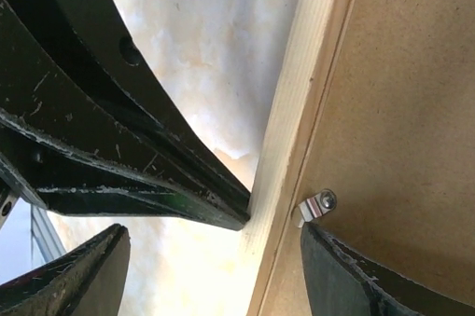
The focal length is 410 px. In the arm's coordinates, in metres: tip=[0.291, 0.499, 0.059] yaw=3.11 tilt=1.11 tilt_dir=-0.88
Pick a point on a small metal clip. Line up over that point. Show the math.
Small metal clip: pixel (317, 205)
Spot straight below the gripper: (233, 227)
Error right in the image ~ 0.023 m
Error up in the image ~ 0.010 m
Image right, in the arm's axes = (cos(yaw), sin(yaw)) = (cos(3.11), sin(3.11)) = (-1.000, 0.032)
Image up, in the arm's axes = (-sin(yaw), cos(yaw)) = (-0.032, -1.000)
Move = error right * image right + error up * image up = 0.023 * (-1.000, 0.032) + 0.010 * (-0.032, -1.000) = (-0.023, -0.009) m
New position = tip + move = (0.291, 0.499) + (-0.023, -0.009) = (0.268, 0.490) m
Length of the move = sqrt((-0.023)**2 + (-0.009)**2) = 0.025 m
Lined up before moving (within 0.02 m)? 0.025 >= 0.02, so no
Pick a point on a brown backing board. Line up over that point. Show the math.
Brown backing board: pixel (466, 149)
Spot straight below the gripper: (233, 227)
Error right in the image ~ 0.072 m
Error up in the image ~ 0.033 m
Image right, in the arm's axes = (cos(yaw), sin(yaw)) = (cos(3.11), sin(3.11)) = (-1.000, 0.032)
Image up, in the arm's axes = (-sin(yaw), cos(yaw)) = (-0.032, -1.000)
Move = error right * image right + error up * image up = 0.072 * (-1.000, 0.032) + 0.033 * (-0.032, -1.000) = (-0.073, -0.031) m
New position = tip + move = (0.291, 0.499) + (-0.073, -0.031) = (0.218, 0.468) m
Length of the move = sqrt((-0.073)**2 + (-0.031)**2) = 0.079 m
Lined up before moving (within 0.02 m)? 0.079 >= 0.02, so no
